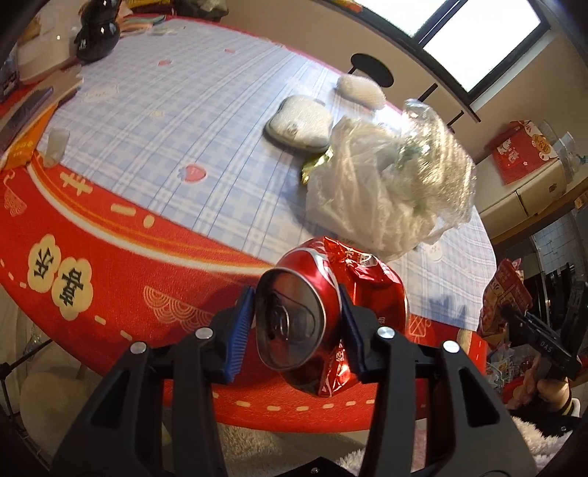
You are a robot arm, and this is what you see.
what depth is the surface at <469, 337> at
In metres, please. roughly 0.307 m
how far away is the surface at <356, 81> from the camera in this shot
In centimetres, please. roughly 42.6 cm
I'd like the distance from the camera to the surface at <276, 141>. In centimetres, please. roughly 28.8 cm
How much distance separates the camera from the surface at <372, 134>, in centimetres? roughly 24.0 cm
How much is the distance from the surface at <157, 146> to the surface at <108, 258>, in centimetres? roughly 13.7 cm
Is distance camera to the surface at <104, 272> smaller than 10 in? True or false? true
